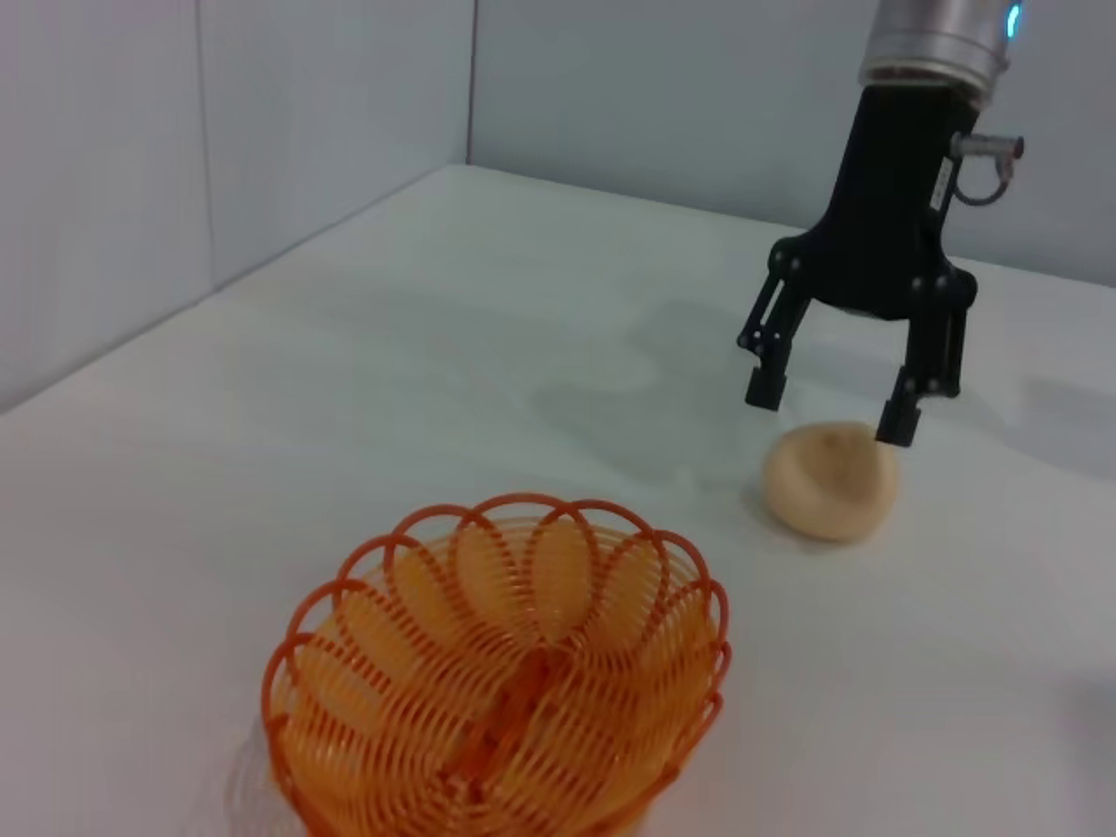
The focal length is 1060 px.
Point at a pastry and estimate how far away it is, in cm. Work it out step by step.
Position in the image: (836, 483)
Opposite edges: (761, 483), (897, 483)
Span in the image = 897 - 761 = 136 px
True span ≈ 5.9 cm
Depth = focal length * true span / span in the image = 1060 * 5.9 / 136 = 46.0 cm
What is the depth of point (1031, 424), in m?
0.622
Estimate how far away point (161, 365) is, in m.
0.570
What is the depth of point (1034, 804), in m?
0.368
